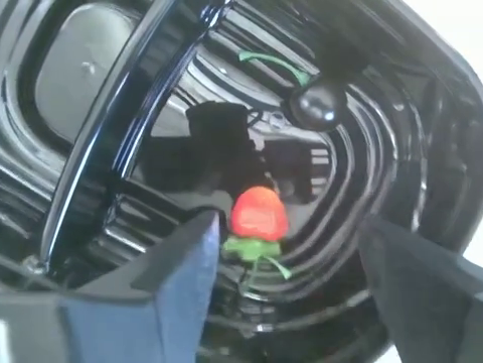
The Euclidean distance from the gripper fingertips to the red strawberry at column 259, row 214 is 1.6 in.
